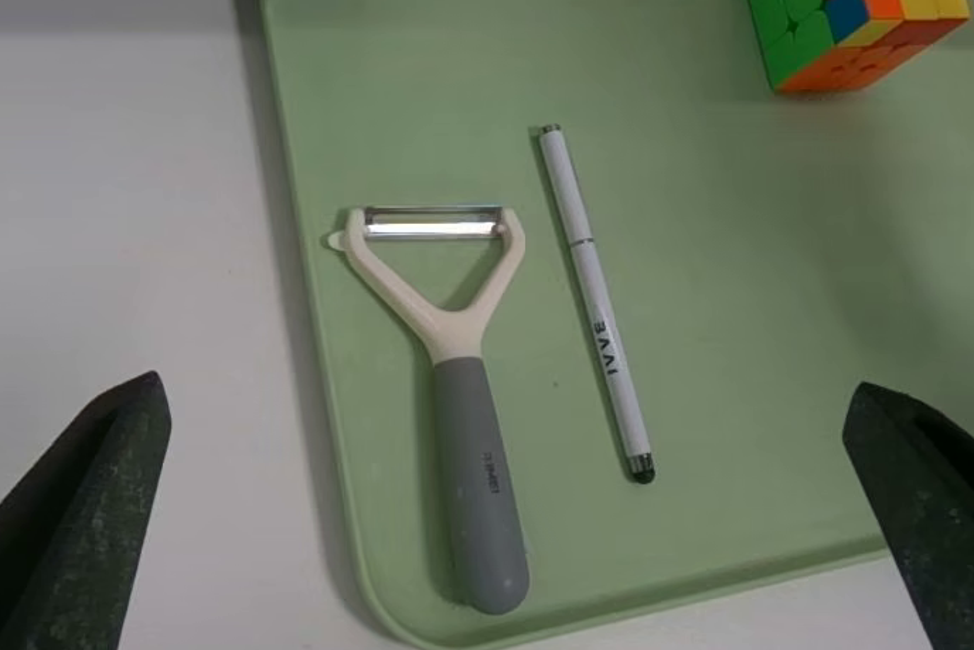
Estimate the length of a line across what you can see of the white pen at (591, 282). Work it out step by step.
Actual size ~ 13.8 cm
Edges: (549, 126), (645, 481)
Apparent size = sqrt((645 - 549)**2 + (481 - 126)**2) = 368 px
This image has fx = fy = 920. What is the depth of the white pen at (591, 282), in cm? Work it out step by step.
Depth = focal length * actual size / apparent size = 920 * 13.8 / 368 = 34.5 cm
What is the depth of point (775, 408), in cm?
36.4
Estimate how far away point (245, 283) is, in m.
0.307
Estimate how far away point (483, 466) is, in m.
0.298
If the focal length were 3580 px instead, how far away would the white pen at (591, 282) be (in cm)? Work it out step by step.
Depth = focal length * actual size / apparent size = 3580 * 13.8 / 368 = 134.2 cm
